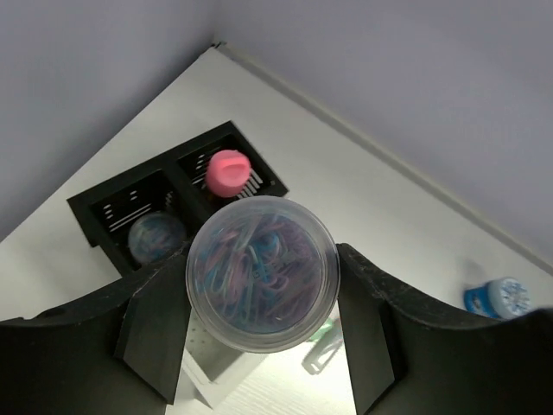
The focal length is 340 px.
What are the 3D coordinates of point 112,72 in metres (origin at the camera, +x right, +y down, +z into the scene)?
(-0.209, -0.177, 0.422)

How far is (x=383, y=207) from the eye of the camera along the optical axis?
1.898 feet

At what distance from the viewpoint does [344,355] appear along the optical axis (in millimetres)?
453

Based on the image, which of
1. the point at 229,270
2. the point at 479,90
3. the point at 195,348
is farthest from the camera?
the point at 479,90

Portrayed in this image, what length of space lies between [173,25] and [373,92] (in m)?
0.338

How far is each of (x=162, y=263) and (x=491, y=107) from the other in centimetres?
56.5

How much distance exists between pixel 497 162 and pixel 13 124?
0.681 metres

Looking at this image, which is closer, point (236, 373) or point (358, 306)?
point (358, 306)

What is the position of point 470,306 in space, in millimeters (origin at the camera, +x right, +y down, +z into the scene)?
(310, 152, 542)

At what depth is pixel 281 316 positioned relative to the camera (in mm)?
128

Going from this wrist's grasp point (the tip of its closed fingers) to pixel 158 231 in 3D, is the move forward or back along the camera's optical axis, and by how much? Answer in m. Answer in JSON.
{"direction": "forward", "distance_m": 0.169}

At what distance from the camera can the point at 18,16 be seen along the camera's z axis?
272 millimetres

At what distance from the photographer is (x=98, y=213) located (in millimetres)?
310

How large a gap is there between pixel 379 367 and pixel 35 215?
1.466 feet

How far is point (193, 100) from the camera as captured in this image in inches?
21.24

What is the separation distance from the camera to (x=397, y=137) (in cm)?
62.9

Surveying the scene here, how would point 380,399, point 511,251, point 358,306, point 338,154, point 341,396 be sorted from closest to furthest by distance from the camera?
point 380,399
point 358,306
point 341,396
point 338,154
point 511,251

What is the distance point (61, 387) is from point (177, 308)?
58mm

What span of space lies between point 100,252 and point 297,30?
0.455m

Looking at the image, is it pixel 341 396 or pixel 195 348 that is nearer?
pixel 195 348

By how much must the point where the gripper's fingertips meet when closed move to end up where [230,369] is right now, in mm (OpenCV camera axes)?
(-35, 116, 134)

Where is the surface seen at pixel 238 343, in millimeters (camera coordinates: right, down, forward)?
(-15, 49, 126)

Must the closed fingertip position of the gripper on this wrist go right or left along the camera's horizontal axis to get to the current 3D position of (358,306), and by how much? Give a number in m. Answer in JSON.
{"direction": "right", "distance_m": 0.031}

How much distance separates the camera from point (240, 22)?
0.594 metres

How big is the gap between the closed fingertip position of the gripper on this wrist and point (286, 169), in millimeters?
405

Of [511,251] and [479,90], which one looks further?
[511,251]

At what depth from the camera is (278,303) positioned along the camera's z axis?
129mm
